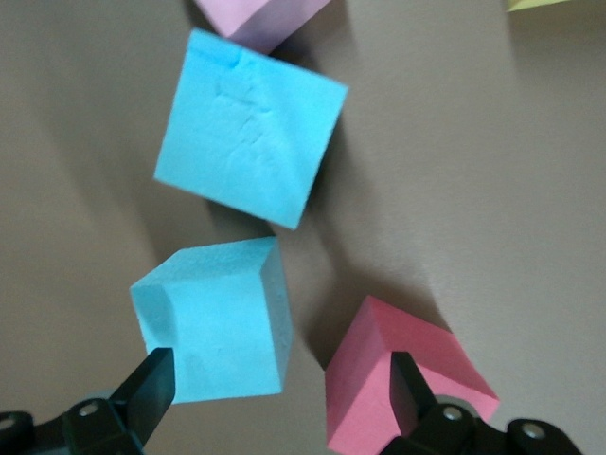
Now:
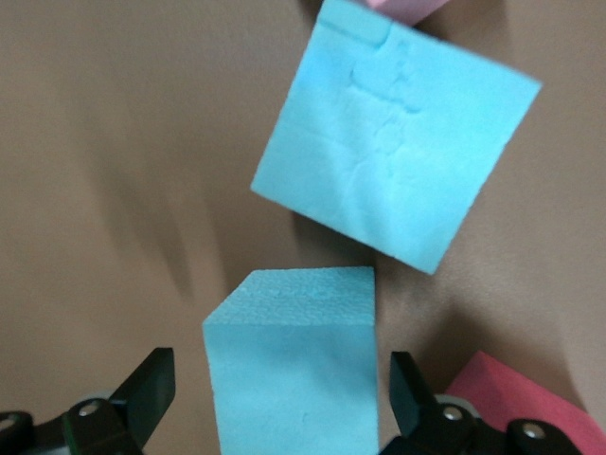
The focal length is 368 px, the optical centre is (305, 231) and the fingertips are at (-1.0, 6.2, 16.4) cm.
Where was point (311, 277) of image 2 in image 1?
[225, 248]
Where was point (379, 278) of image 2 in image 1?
[282, 245]
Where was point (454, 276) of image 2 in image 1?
[340, 237]
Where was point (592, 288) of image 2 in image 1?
[442, 236]
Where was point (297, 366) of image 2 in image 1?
[207, 312]
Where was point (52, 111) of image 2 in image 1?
out of view
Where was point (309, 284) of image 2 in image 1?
[221, 253]
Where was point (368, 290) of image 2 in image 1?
[265, 251]
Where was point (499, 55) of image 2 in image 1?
[347, 61]
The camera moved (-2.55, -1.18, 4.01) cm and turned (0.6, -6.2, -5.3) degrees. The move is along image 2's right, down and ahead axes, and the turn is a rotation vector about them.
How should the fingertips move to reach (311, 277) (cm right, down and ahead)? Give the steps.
Match in image 1: (225, 248)
Lens distortion: small
Corrected for the turn = (225, 248) rotated by (-0.6, 6.2, 5.3) degrees = (264, 246)
Parallax in x = 264 - 311 = -47 px
Pixels from centre = 264 - 305 = -41 px
Depth = (focal length * move right - pixels from centre * move ahead) / parallax = (368 * (-2.55) - (-41) * 4.01) / (-47) = (-938.4 - (-164.41)) / (-47) = -773.99 / (-47) = 16.5 cm
Right of the camera = (x - centre x) * depth / focal length = (311 - 305) * 16.5 / 368 = 0.3 cm
Down from the camera = (y - centre y) * depth / focal length = (277 - 231) * 16.5 / 368 = 2.1 cm
From the fingertips = (right, down, depth) - fingertips = (0.3, 2.1, 16.5) - (-1.0, 6.2, 16.4) = (1.3, -4.1, 0.1) cm
Would closing now pinch that exact spot? no
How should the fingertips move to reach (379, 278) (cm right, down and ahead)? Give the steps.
Match in image 1: (282, 245)
Lens distortion: small
Corrected for the turn = (282, 245) rotated by (-0.6, 6.2, 5.3) degrees = (320, 248)
Parallax in x = 320 - 379 = -59 px
Pixels from centre = 320 - 305 = 15 px
Depth = (focal length * move right - pixels from centre * move ahead) / parallax = (368 * (-2.55) - 15 * 4.01) / (-59) = (-938.4 - 60.15) / (-59) = -998.55 / (-59) = 16.9 cm
Right of the camera = (x - centre x) * depth / focal length = (379 - 305) * 16.9 / 368 = 3.4 cm
Down from the camera = (y - centre y) * depth / focal length = (278 - 231) * 16.9 / 368 = 2.2 cm
From the fingertips = (right, down, depth) - fingertips = (3.4, 2.2, 16.9) - (-1.0, 6.2, 16.4) = (4.4, -4.0, 0.5) cm
Would closing now pinch that exact spot? no
